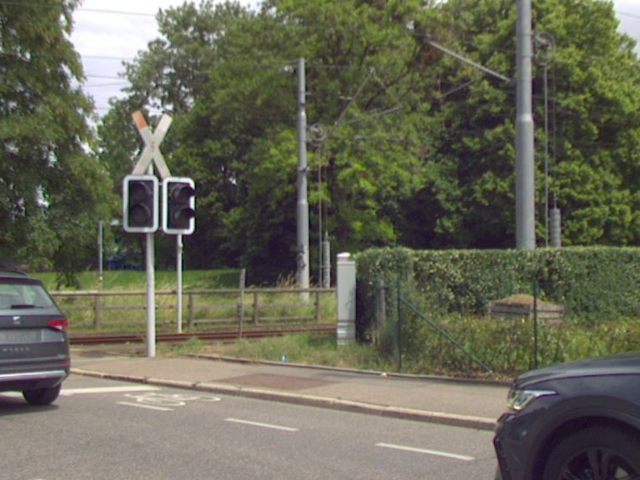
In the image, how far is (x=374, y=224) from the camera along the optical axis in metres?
38.6

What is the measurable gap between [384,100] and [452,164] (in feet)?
20.5

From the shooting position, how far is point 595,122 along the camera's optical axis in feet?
143

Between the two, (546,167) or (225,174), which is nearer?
(546,167)

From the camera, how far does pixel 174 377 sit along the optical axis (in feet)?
41.5

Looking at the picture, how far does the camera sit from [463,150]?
43.5 metres

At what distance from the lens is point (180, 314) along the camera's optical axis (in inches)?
941

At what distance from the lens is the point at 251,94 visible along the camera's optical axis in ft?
120

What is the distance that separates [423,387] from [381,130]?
80.4 feet

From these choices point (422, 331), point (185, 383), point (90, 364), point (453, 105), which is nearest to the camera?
point (90, 364)

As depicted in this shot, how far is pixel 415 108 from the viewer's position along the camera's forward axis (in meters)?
45.7

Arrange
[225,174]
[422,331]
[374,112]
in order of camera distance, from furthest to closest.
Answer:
[225,174]
[374,112]
[422,331]

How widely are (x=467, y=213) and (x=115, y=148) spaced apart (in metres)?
42.9

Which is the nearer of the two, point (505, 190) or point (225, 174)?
point (505, 190)

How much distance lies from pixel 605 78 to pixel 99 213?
24.3m

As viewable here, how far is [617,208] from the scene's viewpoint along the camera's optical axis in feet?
130

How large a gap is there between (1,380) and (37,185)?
24006mm

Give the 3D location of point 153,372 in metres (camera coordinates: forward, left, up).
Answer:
(13.48, 2.60, -2.01)

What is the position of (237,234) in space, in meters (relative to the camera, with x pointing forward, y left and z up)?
(46.09, 4.42, 0.26)

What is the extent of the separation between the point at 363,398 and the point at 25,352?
3.89 meters

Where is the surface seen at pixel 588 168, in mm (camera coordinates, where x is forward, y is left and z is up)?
(40990, -12446, 3219)

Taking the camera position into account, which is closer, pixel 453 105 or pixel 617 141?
pixel 617 141

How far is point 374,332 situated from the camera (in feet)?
47.6
